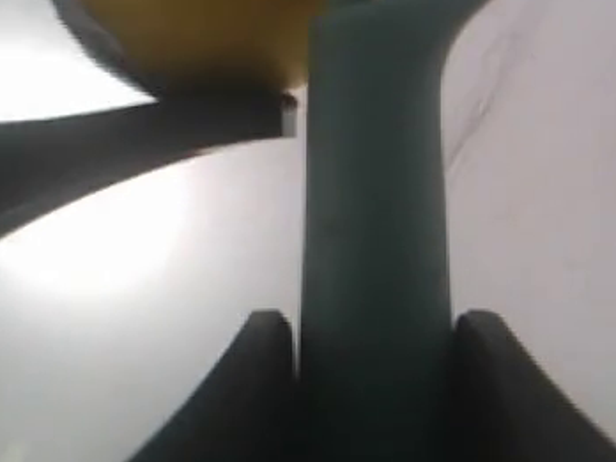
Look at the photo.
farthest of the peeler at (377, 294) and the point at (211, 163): The point at (211, 163).
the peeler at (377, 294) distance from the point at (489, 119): 0.267 m.
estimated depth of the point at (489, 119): 0.356 m.
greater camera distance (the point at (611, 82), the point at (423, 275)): The point at (611, 82).
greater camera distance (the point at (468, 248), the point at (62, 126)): The point at (468, 248).
